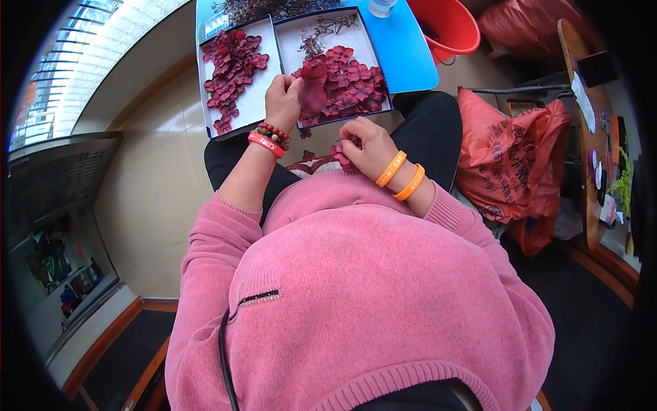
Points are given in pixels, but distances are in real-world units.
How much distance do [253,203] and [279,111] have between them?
149 millimetres

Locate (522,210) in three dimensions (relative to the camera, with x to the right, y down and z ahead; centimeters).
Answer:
(73.2, 0.8, 52.4)

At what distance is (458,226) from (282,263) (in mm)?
257

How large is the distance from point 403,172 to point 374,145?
5.4 centimetres

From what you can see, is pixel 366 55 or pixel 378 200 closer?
pixel 378 200

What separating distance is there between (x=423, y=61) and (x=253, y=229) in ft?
1.761

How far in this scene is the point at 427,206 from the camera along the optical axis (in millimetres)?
280

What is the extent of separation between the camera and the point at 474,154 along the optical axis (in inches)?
20.25

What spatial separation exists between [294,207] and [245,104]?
30.8 cm

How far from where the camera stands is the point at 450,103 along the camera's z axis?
407 mm

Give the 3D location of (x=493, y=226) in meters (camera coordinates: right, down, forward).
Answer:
(0.735, 0.077, 0.709)

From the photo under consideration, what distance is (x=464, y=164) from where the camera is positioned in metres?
0.540

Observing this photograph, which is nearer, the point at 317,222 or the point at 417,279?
the point at 417,279

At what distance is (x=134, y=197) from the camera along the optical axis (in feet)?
4.027

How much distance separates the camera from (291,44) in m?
0.386

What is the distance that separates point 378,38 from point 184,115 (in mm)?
1022

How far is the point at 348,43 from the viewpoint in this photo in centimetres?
38.2

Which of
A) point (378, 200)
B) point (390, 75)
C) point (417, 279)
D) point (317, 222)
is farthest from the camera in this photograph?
point (390, 75)

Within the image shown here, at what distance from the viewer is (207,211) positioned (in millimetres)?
265

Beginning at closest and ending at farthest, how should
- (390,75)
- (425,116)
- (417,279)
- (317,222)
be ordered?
1. (417,279)
2. (317,222)
3. (390,75)
4. (425,116)

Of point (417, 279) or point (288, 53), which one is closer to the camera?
point (417, 279)

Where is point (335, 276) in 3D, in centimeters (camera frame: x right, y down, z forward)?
(0.7, 5.4, 16.1)

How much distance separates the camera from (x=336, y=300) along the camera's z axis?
153 mm
